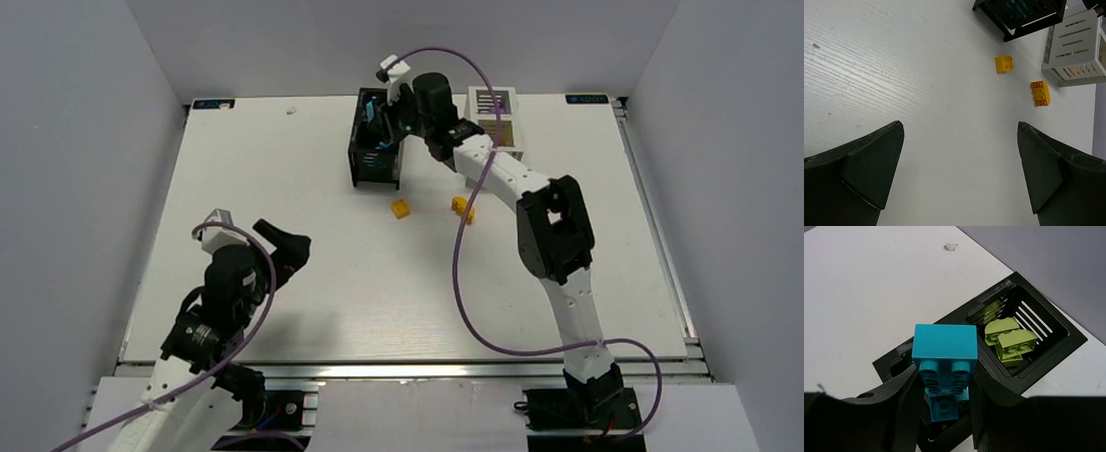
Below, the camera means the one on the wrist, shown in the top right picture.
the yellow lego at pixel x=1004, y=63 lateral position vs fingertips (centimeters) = right: 8
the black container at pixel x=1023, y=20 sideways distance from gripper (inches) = right: 4
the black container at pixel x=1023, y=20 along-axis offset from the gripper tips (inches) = 11
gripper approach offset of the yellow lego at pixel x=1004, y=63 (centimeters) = 25
